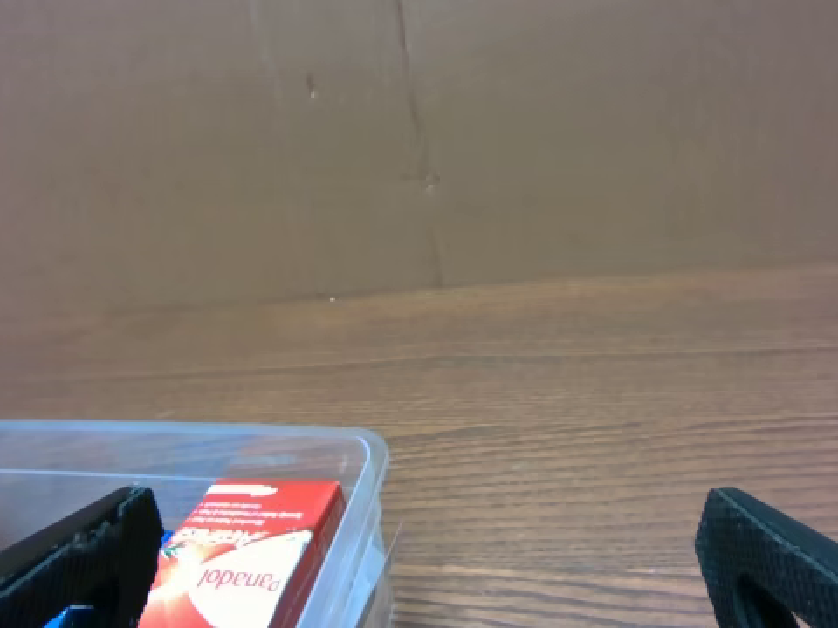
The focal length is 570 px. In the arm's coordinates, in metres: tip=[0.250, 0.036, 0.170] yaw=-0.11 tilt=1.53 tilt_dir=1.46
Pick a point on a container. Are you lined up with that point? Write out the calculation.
Container: pixel (32, 468)
Going straight down, the gripper lands: below the picture
Error right in the picture ~ -0.249 m
Error up in the picture ~ 0.183 m
Picture right, in the arm's axes = (cos(yaw), sin(yaw)) = (cos(-0.11), sin(-0.11)) = (0.994, -0.110)
Picture up, in the arm's axes = (-sin(yaw), cos(yaw)) = (0.110, 0.994)
Move = error right * picture right + error up * picture up = -0.249 * (0.994, -0.110) + 0.183 * (0.110, 0.994) = (-0.227, 0.209) m
Goal = tip + move = (0.250, 0.036) + (-0.227, 0.209) = (0.023, 0.245) m
Distance to move = sqrt((-0.227)**2 + 0.209**2) = 0.309 m
Lined up (within 0.02 m)? 0.309 >= 0.02, so no
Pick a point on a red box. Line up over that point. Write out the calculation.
Red box: pixel (241, 557)
Going straight down, the gripper lands: below the picture
Error right in the picture ~ -0.092 m
Error up in the picture ~ 0.095 m
Picture right, in the arm's axes = (cos(yaw), sin(yaw)) = (cos(-0.11), sin(-0.11)) = (0.994, -0.110)
Picture up, in the arm's axes = (-sin(yaw), cos(yaw)) = (0.110, 0.994)
Move = error right * picture right + error up * picture up = -0.092 * (0.994, -0.110) + 0.095 * (0.110, 0.994) = (-0.081, 0.105) m
Goal = tip + move = (0.250, 0.036) + (-0.081, 0.105) = (0.169, 0.141) m
Distance to move = sqrt((-0.081)**2 + 0.105**2) = 0.133 m
Lined up to begin with (within 0.02 m)? 0.133 >= 0.02, so no
